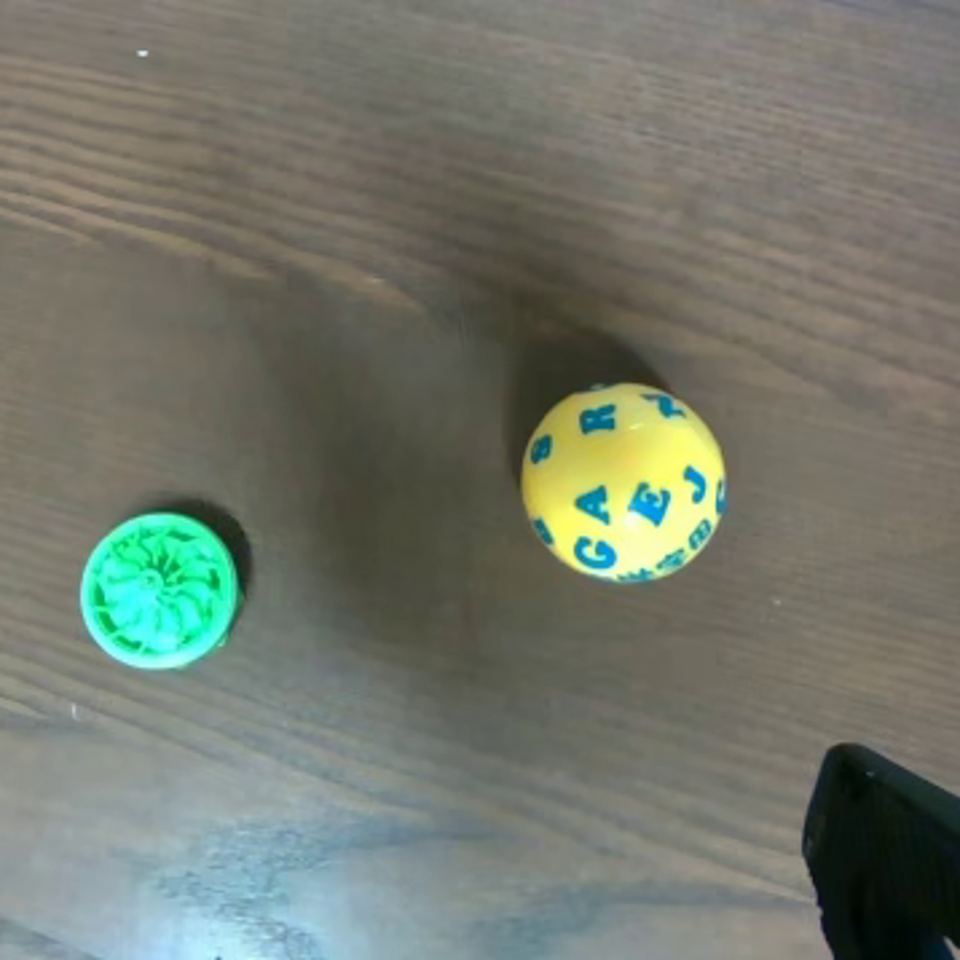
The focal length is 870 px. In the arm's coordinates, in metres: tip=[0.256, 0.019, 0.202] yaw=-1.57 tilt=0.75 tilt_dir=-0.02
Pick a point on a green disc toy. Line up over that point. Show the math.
Green disc toy: at (162, 588)
Going straight down, the gripper lands at: (361, 759)
Offset right in the image ≈ -0.067 m
Offset up in the image ≈ 0.054 m
Image right, in the arm's axes = (cos(yaw), sin(yaw)) = (cos(-1.57), sin(-1.57)) = (0.001, -1.000)
Image up, in the arm's axes = (-sin(yaw), cos(yaw)) = (1.000, 0.001)
Move = offset right * image right + offset up * image up = -0.067 * (0.001, -1.000) + 0.054 * (1.000, 0.001) = (0.054, 0.067) m
New position = tip + move = (0.256, 0.019) + (0.054, 0.067) = (0.310, 0.086) m
Distance to move = sqrt(0.054^2 + 0.067^2) = 0.086 m
Already lined up (within 0.02 m)? 0.086 >= 0.02, so no
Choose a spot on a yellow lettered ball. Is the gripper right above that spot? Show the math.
Yellow lettered ball: at (620, 459)
Going straight down, the gripper lands at: (361, 759)
Offset right in the image ≈ 0.076 m
Offset up in the image ≈ 0.088 m
Image right, in the arm's axes = (cos(yaw), sin(yaw)) = (cos(-1.57), sin(-1.57)) = (0.001, -1.000)
Image up, in the arm's axes = (-sin(yaw), cos(yaw)) = (1.000, 0.001)
Move = offset right * image right + offset up * image up = 0.076 * (0.001, -1.000) + 0.088 * (1.000, 0.001) = (0.088, -0.076) m
New position = tip + move = (0.256, 0.019) + (0.088, -0.076) = (0.344, -0.057) m
Distance to move = sqrt(0.088^2 + (-0.076)^2) = 0.116 m
Lined up (within 0.02 m)? 0.116 >= 0.02, so no
